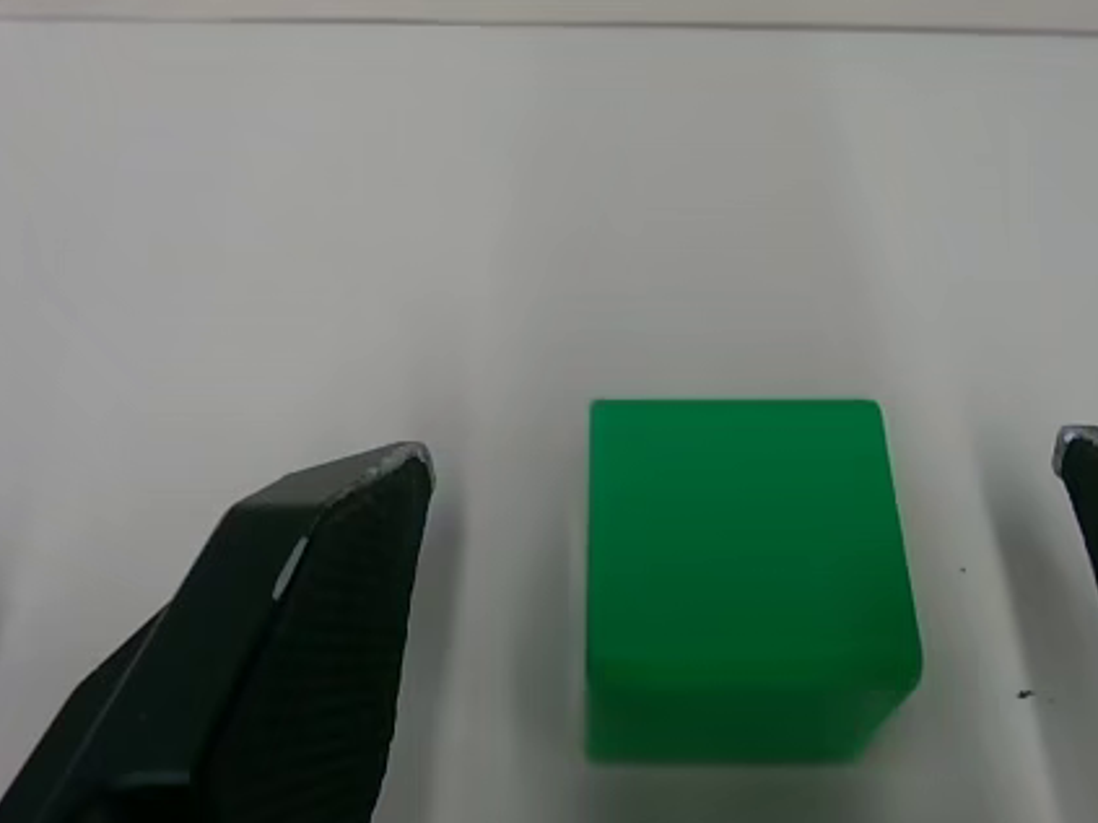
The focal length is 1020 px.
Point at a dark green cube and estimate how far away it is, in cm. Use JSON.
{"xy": [746, 575], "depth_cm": 8.6}
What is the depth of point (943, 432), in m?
0.126
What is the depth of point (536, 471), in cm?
12.1
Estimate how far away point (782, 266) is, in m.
0.143
